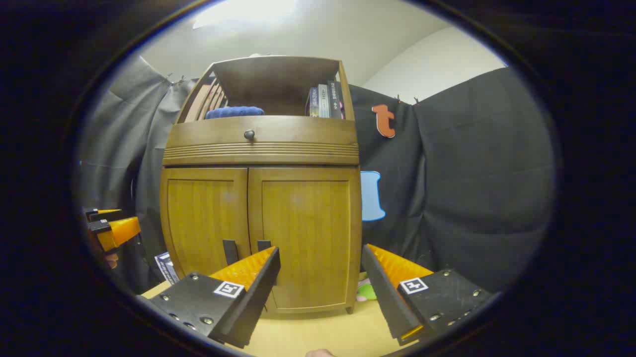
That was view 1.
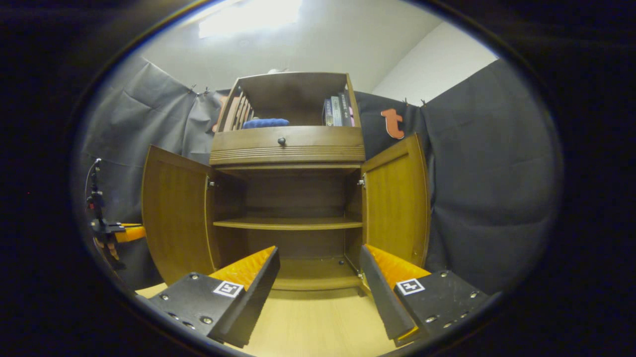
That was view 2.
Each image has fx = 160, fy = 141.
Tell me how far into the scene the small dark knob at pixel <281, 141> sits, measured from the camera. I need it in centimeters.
49.0 cm.
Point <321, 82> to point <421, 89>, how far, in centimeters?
131.5 cm.
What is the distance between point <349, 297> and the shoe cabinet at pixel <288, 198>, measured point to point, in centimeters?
64.8 cm.
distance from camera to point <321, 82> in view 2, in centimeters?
71.7 cm.
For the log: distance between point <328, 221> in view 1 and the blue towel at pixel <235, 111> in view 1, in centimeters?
42.8 cm.
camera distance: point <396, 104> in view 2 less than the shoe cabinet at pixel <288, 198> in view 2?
No.
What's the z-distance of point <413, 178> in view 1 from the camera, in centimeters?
91.7 cm.
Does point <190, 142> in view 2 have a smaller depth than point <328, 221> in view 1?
No.
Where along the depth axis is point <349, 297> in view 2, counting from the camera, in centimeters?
48.4 cm.
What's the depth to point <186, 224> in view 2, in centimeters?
34.2 cm.
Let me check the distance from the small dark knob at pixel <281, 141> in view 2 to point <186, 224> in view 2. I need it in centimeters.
43.5 cm.
